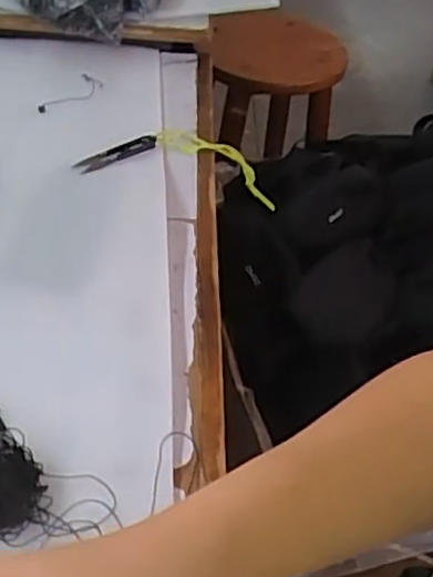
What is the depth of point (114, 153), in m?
0.715
